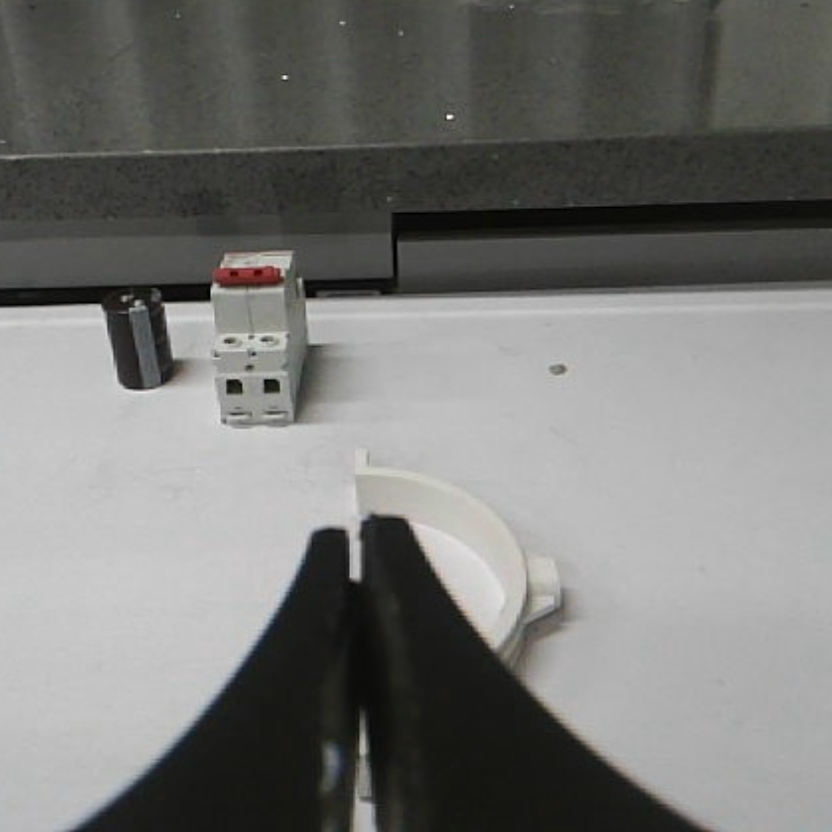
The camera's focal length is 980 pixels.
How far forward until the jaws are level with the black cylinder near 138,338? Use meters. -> 0.362 meters
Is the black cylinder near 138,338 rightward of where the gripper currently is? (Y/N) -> N
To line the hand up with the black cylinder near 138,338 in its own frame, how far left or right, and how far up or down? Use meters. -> left by 0.112 meters, down by 0.105 meters
